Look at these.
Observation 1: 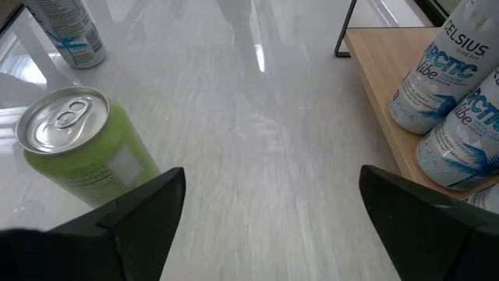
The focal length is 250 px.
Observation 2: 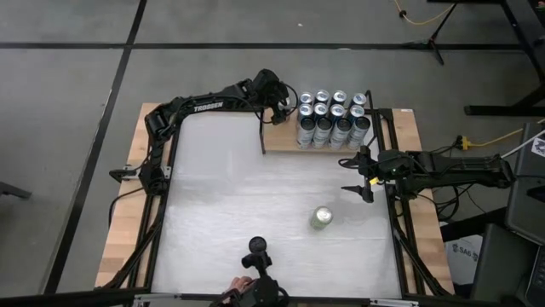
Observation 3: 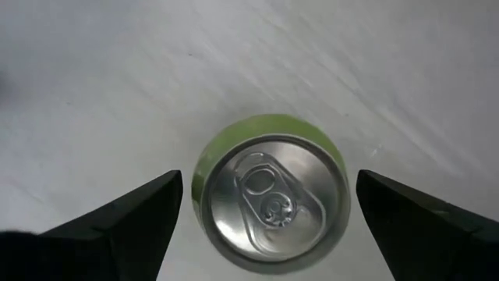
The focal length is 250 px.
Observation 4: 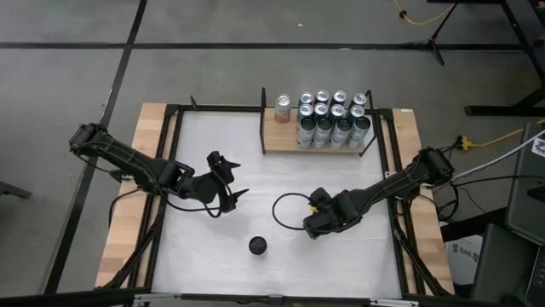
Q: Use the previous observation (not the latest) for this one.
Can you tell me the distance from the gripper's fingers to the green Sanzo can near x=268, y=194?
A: 1.6 cm, roughly.
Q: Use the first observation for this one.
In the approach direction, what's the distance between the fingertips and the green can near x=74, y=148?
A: It's 4.4 cm.
